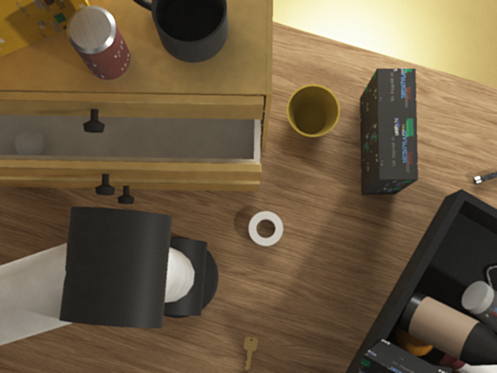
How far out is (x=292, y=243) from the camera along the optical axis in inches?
60.51

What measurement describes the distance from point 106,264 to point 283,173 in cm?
72.5

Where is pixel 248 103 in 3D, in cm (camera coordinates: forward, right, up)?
(112.8, 0.0, 10.1)

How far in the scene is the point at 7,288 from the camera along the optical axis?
0.903 meters

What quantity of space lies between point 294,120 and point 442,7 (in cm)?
91.1

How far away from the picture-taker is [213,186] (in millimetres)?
1481

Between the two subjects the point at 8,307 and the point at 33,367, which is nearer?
the point at 8,307

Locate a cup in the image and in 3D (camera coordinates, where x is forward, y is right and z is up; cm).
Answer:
(313,110), at (155.7, 10.9, 12.7)

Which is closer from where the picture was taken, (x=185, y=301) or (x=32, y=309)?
(x=32, y=309)

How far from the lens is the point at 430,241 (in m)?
1.431

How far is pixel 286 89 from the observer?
5.136ft

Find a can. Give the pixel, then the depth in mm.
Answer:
(99, 42), 990 mm

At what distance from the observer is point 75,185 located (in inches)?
58.84

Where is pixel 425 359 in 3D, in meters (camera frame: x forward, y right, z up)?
(1.513, 0.289, -0.282)

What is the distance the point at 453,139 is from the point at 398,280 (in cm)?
25.4

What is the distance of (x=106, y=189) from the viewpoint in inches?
49.64

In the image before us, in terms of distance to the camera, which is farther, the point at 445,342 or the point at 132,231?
the point at 445,342

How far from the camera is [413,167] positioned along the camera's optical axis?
1.338 meters

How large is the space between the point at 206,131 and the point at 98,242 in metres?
0.496
